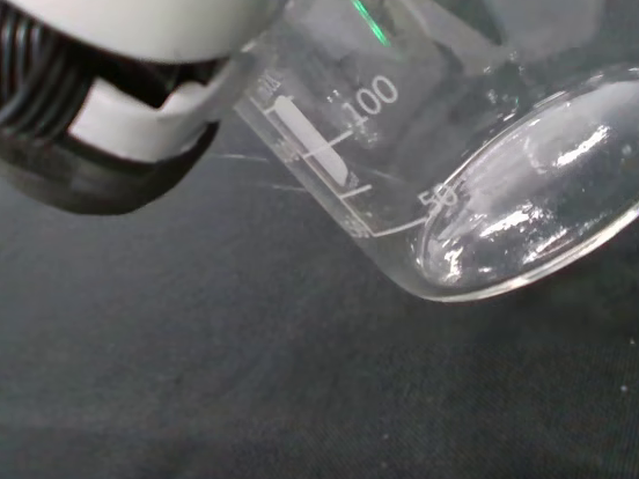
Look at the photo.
### does point x=499, y=333 sit further than 4.3 inches away from the lens
Reply YES or NO.
YES.

### Which is nearer to us in this shot, point x=590, y=353 or point x=174, y=446?
point x=590, y=353

### Report the point-to-point distance between point x=477, y=378 and point x=398, y=462. In inches, please. Number only.
0.9

### Point x=439, y=397 further away than point x=235, y=418? Reply YES or NO.
NO.

### What's the depth of point x=398, y=462 in this frame? In inches, please. Number only.
5.3

### Tell me the distance from the viewpoint to point x=477, y=378. In inches, please. Number only.
5.6

### What's the straight distance from point x=499, y=333 over to point x=439, y=397? In inches, please. Number only.
0.7

